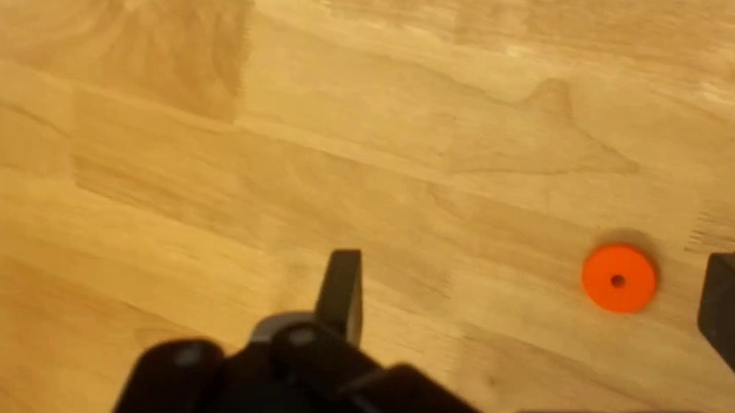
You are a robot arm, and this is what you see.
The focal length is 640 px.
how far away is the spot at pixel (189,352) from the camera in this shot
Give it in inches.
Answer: around 4.3 in
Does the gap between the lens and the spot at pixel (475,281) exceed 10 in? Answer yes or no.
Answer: yes
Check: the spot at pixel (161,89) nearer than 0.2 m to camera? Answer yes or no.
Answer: no
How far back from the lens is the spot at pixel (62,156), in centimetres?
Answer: around 46.3 cm
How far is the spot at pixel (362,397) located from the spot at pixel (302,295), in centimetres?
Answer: around 32.4 cm
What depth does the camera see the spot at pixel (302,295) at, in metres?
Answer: around 0.411 m
